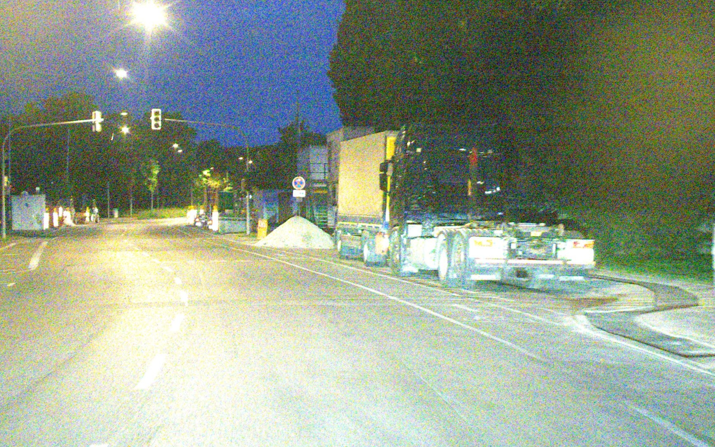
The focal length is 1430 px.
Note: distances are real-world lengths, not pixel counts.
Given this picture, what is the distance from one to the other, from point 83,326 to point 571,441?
1221cm

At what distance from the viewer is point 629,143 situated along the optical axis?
38.1m

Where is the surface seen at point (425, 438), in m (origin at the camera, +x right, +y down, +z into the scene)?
(0.47, 1.47, 9.85)

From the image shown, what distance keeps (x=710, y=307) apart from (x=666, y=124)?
14.3 meters

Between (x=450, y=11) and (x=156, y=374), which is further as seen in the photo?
(x=450, y=11)

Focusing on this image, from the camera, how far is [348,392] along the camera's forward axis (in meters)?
12.4

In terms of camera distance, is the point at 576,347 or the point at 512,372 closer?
the point at 512,372

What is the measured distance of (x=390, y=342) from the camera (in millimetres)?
17433

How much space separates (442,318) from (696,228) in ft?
59.3

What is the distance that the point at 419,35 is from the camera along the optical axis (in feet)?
217

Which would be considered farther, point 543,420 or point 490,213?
point 490,213

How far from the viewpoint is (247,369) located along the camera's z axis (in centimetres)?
1432

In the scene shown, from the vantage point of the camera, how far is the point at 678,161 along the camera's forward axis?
3543 cm

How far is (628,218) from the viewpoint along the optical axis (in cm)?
3822

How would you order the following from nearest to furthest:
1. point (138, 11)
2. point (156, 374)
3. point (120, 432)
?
point (120, 432) → point (156, 374) → point (138, 11)

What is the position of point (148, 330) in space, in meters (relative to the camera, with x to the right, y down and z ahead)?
(-2.85, 1.45, 19.49)

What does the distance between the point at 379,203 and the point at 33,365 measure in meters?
24.9

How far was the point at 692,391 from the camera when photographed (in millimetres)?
13011

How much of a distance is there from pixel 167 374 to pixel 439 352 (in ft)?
11.7

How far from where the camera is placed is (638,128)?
36498 mm

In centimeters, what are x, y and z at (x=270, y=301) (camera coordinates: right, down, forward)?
(-155, 139, 2572)

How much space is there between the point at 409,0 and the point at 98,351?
2398 inches

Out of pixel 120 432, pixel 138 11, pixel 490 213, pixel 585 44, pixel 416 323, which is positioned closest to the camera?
pixel 120 432
